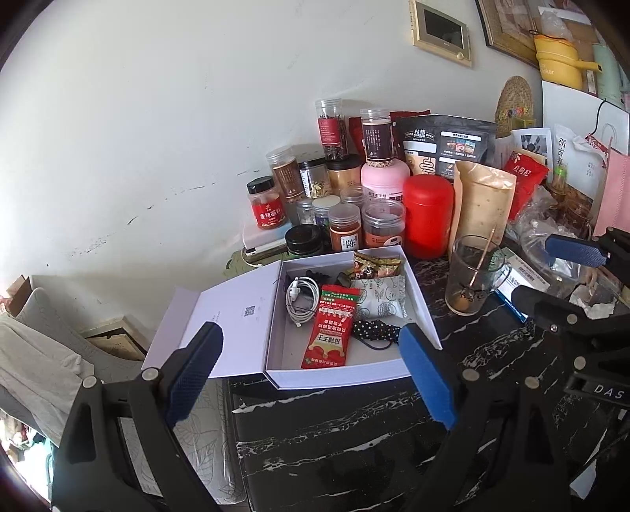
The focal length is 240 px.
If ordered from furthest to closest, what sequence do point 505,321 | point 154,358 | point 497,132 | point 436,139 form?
point 497,132 → point 436,139 → point 154,358 → point 505,321

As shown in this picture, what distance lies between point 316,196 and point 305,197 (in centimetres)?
3.6

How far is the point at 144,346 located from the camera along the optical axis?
0.696m

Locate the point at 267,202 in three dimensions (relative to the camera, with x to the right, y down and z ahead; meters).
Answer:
(-0.094, -0.110, 0.505)

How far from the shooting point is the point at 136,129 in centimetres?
38.0

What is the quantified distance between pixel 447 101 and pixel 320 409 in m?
0.779

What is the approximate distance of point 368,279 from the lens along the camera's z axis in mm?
406

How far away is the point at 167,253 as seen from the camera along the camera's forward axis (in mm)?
560

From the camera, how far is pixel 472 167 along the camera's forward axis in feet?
1.189

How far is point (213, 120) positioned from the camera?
432mm

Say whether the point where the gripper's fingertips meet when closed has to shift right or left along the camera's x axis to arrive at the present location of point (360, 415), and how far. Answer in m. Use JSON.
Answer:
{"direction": "right", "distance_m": 0.063}

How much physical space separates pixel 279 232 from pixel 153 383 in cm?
49.3

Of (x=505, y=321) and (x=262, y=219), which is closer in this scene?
(x=505, y=321)

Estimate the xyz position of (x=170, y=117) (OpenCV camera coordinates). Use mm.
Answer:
(-306, -295, 397)

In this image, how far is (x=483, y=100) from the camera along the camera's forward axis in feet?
1.717

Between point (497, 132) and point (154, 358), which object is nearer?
point (154, 358)

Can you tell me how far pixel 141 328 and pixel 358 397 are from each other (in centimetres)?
76.0

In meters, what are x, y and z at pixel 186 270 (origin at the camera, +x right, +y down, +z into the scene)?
(-0.344, 0.047, 0.602)

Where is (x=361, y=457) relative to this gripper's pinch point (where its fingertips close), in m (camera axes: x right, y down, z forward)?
(0.060, 0.211, 0.080)

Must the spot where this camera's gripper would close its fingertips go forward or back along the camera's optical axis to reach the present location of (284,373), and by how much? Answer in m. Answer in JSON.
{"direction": "forward", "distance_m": 0.146}

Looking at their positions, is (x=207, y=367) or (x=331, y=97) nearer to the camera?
(x=207, y=367)

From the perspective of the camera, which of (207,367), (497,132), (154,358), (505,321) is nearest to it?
(207,367)

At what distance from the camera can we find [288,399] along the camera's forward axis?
0.293 m

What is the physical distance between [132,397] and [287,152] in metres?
0.495

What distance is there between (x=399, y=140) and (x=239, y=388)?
596mm

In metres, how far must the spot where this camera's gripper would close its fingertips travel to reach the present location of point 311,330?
0.266

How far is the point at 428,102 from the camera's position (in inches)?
19.94
